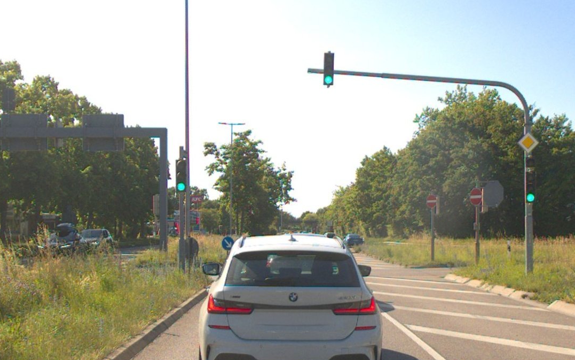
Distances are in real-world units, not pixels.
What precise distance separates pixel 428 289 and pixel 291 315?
629 inches

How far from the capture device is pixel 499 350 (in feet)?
36.9

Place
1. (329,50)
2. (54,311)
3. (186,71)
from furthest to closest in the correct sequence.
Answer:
(186,71)
(329,50)
(54,311)

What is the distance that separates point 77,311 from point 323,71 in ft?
41.3

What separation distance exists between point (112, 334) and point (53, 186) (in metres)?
63.5

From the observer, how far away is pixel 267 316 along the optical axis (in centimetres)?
741

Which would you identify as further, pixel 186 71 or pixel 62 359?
pixel 186 71

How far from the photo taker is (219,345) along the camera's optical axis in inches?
297

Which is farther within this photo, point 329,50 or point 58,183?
point 58,183

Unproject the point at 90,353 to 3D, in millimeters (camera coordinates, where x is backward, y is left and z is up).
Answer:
(-9377, 2153, -1805)

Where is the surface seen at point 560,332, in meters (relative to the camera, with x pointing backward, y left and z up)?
(-13.42, -4.30, -2.28)

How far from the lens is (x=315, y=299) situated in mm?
7620

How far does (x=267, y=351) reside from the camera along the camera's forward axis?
7.49 meters

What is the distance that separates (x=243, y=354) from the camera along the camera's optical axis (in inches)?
295

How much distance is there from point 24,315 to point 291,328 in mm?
5197

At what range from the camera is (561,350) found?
11.4 meters

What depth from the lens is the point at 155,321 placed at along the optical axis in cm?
1332

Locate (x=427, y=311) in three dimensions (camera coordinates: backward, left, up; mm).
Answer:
(-16744, -2740, -2448)

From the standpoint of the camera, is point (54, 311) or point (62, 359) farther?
point (54, 311)

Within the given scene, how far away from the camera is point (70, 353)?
900cm

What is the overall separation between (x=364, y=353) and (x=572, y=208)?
72.3 m

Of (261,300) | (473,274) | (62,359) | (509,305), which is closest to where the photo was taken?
(261,300)

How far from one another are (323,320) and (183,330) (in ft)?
19.1
